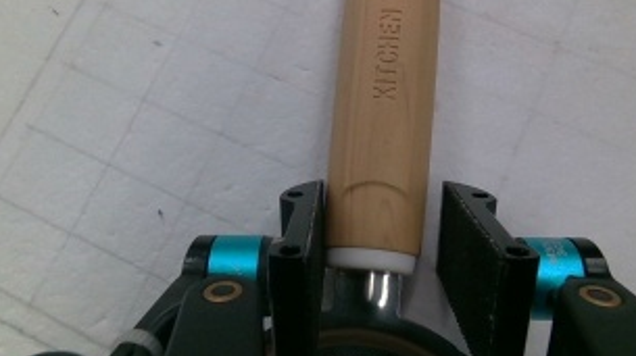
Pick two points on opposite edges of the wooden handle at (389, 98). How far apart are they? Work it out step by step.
Actual size: about 2.3 cm
Opposite edges: (337, 94), (433, 102)
Apparent size = sqrt((433 - 337)^2 + (102 - 94)^2) = 96 px
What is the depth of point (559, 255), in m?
0.074
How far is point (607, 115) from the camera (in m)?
0.112
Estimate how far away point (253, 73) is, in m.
0.118
